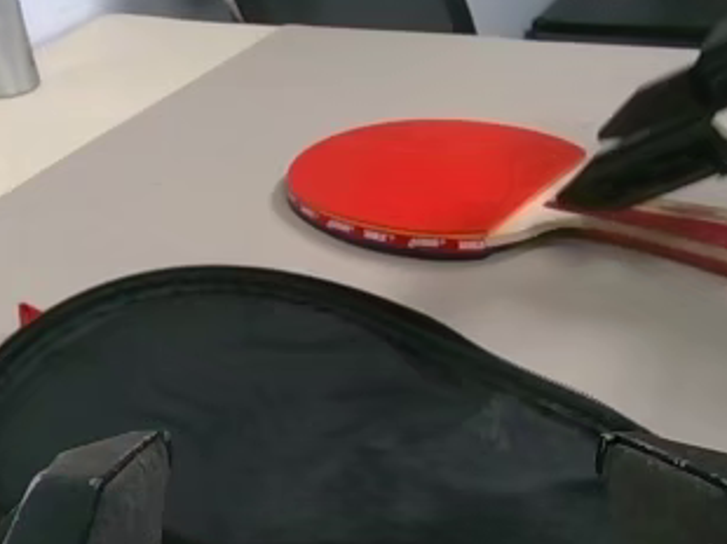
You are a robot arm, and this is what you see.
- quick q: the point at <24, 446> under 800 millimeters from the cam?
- Yes.
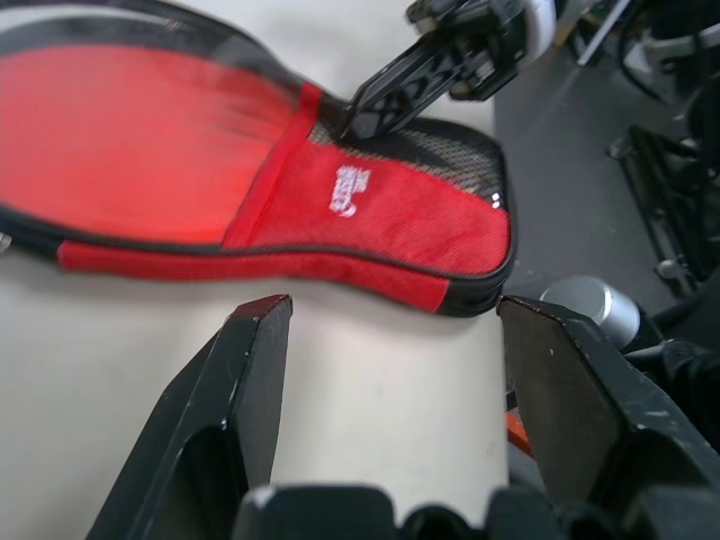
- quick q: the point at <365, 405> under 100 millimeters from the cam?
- No.
